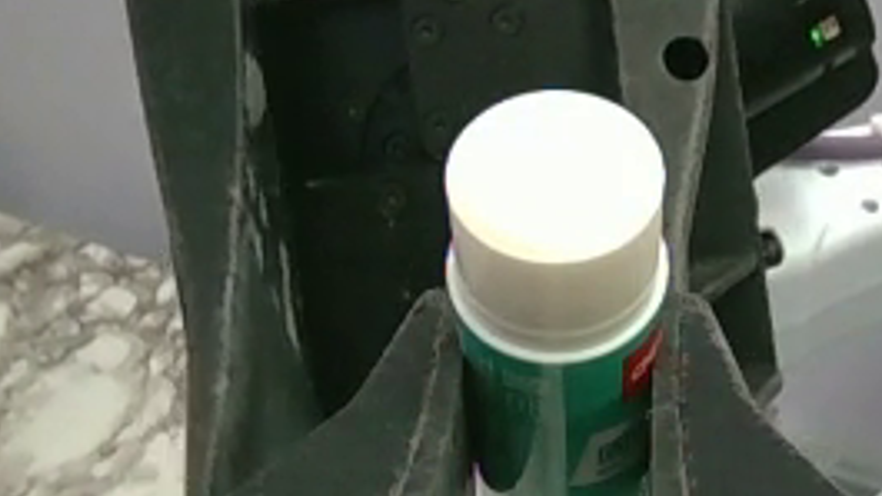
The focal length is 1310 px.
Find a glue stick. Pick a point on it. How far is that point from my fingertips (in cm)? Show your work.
Where the fingertips would meet: pixel (574, 325), depth: about 14.9 cm
Glue stick: pixel (550, 174), depth: about 10.6 cm
Ahead = object depth - fingertip depth = 10.6 - 14.9 = -4.3 cm
Right of the fingertips: about 0.0 cm
Down from the fingertips: about -1.8 cm
Total distance = sqrt(ahead^2 + right^2 + down^2) = sqrt((-4.3)^2 + 0.0^2 + (-1.8)^2) = 4.7 cm
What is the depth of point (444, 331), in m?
0.128
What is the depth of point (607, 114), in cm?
10.9
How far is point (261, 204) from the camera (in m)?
0.213
